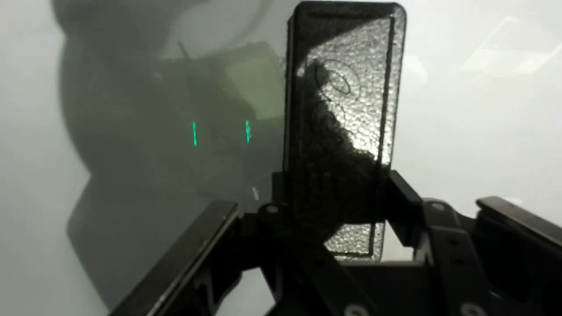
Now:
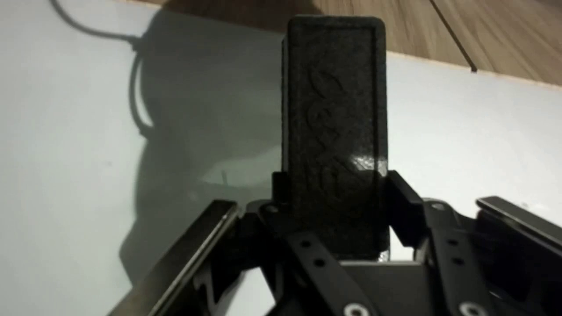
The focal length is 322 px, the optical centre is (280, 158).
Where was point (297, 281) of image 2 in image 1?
on the gripper
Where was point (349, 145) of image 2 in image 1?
moved
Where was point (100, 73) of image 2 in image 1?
out of view
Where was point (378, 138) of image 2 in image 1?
moved
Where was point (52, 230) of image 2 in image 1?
out of view
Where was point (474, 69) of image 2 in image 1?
out of view
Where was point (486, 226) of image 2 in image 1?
on the gripper
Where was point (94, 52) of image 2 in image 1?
out of view
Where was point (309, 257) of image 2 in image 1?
on the gripper
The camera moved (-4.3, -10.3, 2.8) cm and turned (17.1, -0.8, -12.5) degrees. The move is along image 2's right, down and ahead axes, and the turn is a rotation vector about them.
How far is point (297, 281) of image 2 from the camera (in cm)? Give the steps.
In image 1: it moves with the camera, so can't triangulate
Depth by eye: about 8.6 cm
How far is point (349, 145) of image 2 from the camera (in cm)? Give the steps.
In image 1: it moved, so can't triangulate
Depth by eye: about 15.1 cm
